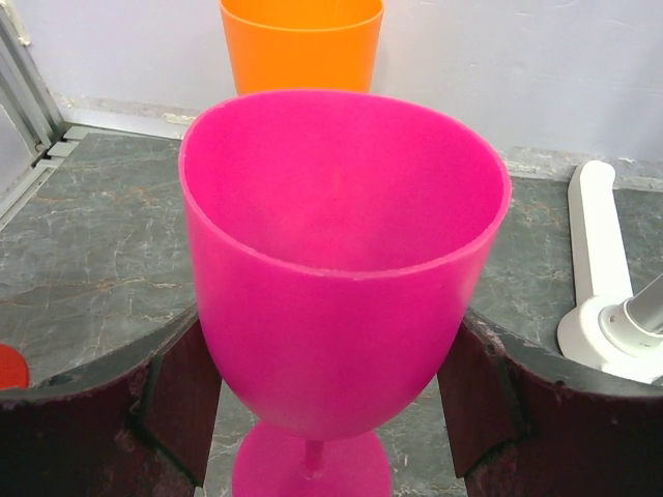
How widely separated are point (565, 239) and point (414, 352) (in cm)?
30.4

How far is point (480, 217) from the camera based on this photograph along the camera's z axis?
3.85 inches

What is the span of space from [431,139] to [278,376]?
76 millimetres

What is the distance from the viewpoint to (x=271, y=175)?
0.407ft

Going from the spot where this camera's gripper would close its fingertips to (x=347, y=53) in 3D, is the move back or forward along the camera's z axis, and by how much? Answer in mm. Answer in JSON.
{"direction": "forward", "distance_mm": 44}

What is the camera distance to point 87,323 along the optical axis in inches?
10.30

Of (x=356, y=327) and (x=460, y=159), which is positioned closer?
(x=356, y=327)

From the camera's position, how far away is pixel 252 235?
12.8 cm

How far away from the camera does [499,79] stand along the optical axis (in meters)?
0.33

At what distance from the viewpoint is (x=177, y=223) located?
32.4 centimetres

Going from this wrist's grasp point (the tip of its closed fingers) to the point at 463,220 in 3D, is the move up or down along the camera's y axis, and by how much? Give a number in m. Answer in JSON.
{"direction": "up", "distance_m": 0.026}

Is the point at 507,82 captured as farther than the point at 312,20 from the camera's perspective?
Yes

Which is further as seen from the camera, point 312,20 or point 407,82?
point 407,82

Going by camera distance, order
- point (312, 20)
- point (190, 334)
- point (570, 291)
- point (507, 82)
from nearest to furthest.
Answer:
point (190, 334), point (312, 20), point (570, 291), point (507, 82)

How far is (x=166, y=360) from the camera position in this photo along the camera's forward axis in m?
0.09

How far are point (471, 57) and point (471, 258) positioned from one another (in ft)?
1.00

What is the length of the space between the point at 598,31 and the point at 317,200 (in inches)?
11.51

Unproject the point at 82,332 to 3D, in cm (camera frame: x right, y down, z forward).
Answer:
(-16.4, 5.5, 25.7)

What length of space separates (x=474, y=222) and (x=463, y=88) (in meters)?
0.28

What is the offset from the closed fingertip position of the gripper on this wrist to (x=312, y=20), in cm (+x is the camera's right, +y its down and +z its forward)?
(-1.2, -15.1, 8.3)

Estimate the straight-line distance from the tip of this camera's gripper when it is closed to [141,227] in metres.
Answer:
0.23

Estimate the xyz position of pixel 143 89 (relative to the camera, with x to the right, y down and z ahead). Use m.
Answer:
(-0.189, -0.154, 0.389)

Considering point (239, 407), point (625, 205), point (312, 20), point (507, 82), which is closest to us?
point (239, 407)

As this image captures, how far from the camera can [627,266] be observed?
11.42 inches

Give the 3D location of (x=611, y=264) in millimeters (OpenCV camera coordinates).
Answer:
(198, 12, 290)

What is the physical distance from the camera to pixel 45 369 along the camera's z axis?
24.0 cm

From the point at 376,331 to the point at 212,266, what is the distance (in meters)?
0.03
